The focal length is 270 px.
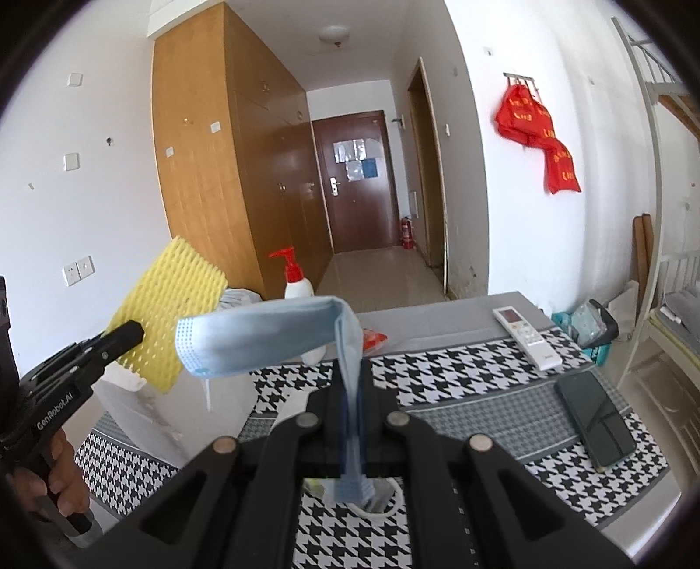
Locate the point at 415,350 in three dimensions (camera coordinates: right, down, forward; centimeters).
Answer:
(11.1, 9.0, 44.3)

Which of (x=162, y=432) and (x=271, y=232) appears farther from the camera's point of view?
(x=271, y=232)

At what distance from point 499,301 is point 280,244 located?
5.317 feet

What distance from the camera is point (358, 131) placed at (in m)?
3.25

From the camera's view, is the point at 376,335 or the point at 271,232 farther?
the point at 271,232

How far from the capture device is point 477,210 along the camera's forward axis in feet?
4.29

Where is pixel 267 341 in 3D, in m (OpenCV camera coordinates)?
(-0.036, 0.019, 0.112)

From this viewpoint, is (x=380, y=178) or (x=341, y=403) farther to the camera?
(x=380, y=178)

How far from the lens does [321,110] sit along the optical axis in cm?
312.6

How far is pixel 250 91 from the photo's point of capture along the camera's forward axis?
4.353ft

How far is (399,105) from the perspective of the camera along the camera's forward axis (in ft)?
8.93

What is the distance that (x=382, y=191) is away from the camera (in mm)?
3593

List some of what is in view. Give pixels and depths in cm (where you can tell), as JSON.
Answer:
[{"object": "remote", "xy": [527, 335], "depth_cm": 37.8}, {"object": "black phone", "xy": [595, 420]}, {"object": "blue face mask", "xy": [271, 337], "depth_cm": 11.2}, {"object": "small red packet", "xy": [374, 339], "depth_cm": 44.9}, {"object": "houndstooth tablecloth", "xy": [460, 385], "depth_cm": 34.6}]

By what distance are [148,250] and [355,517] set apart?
161.4 cm

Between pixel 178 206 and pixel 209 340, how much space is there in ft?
5.48

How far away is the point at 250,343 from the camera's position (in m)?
0.11

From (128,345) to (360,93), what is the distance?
4101mm

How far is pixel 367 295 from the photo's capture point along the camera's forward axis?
2.50 m
